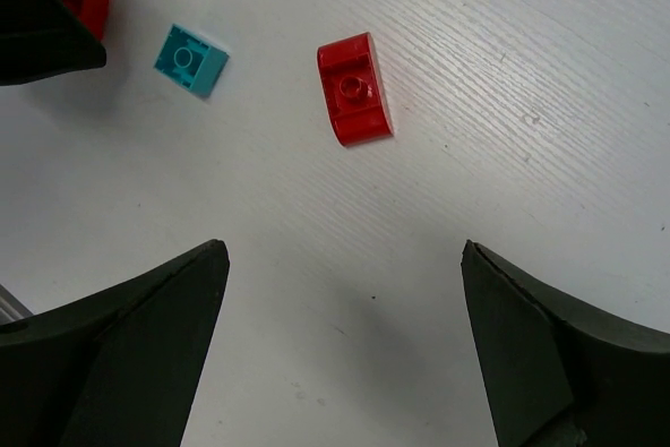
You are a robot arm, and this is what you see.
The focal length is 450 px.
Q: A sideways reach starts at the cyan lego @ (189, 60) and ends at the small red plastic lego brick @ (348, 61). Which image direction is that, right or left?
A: right
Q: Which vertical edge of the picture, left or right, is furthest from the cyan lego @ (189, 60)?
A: right
